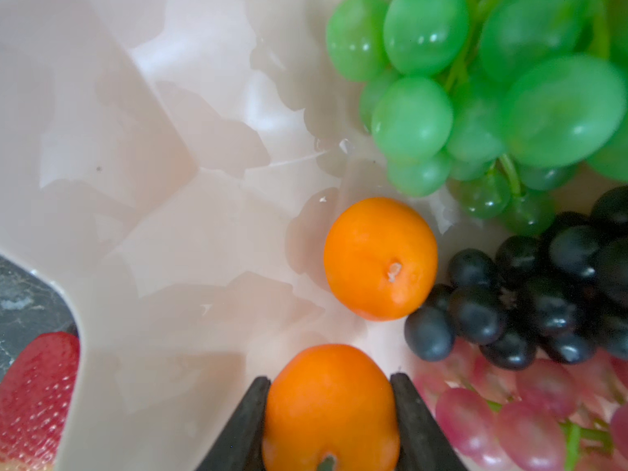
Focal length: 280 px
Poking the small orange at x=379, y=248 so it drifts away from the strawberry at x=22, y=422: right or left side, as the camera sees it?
left
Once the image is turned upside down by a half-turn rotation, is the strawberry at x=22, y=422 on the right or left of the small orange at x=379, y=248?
right
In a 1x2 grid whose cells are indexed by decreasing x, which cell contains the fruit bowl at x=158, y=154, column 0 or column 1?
column 1
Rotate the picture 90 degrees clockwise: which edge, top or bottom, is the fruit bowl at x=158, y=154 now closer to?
top
